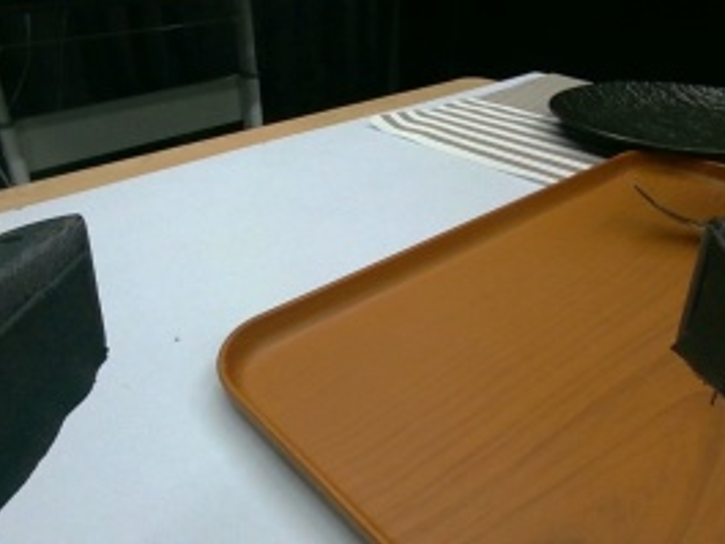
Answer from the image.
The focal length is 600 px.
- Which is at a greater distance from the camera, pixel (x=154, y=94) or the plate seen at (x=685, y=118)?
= pixel (x=154, y=94)
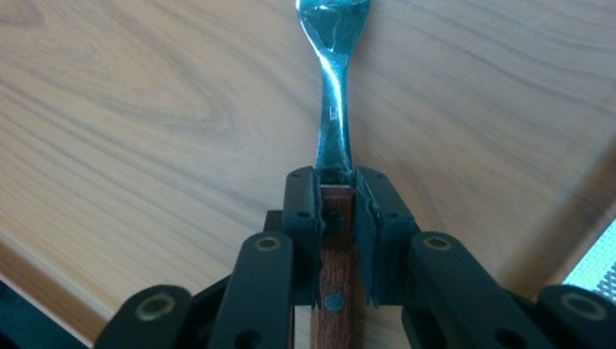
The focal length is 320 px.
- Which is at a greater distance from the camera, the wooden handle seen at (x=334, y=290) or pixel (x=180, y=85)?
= pixel (x=180, y=85)
